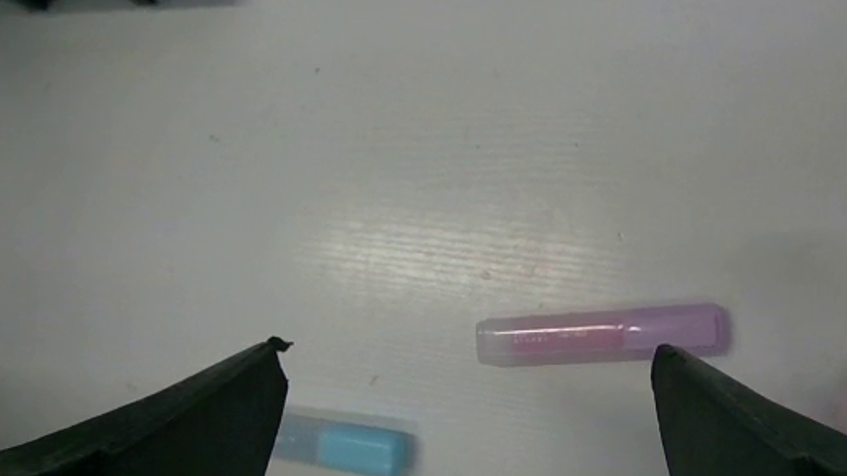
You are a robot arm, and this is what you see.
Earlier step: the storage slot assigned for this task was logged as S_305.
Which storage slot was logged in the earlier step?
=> The storage slot logged earlier was S_305.
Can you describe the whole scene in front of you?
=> I'm looking down at a pale, whitish surface with faint wood-like grain, a few small specks and a patch of glare near the middle. A purple and pink pen-like tube with a clear end lies towards the lower right, and a similar blue one is partly hidden at the lower left. My two dark gripper fingers reach in from the bottom corners, and a bit of something dark shows at the top left edge.
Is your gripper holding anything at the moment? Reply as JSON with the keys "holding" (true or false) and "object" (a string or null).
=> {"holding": false, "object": null}
The gripper tips — how far from the purple highlighter at pixel (604, 336)? No need to be exact. Use a full sentence.
=> Right now, the purple highlighter at pixel (604, 336) is 0.17m from the gripper tips.
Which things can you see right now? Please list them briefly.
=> I can see a purple and pink pen-like tube, a blue pen-like tube, a pale surface, my two dark gripper fingers and part of a dark object at the top left edge.
